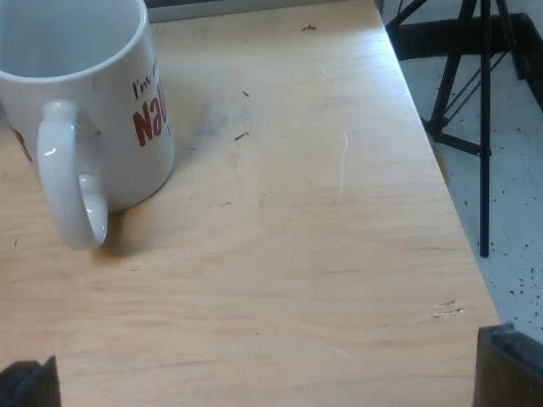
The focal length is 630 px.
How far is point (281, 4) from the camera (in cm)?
43.9
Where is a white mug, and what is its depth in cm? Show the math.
Pixel: (66, 57)
Endpoints: (16, 135), (156, 68)
Apparent size = √((156 - 16)² + (135 - 68)²) = 155 px
Physical size ≈ 7.6 cm
Depth = focal length · physical size / apparent size = 630 · 7.6 / 155 = 30.9 cm
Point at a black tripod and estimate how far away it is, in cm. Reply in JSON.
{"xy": [435, 126], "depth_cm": 129.6}
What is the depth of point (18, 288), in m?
0.322
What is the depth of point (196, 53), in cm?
41.9
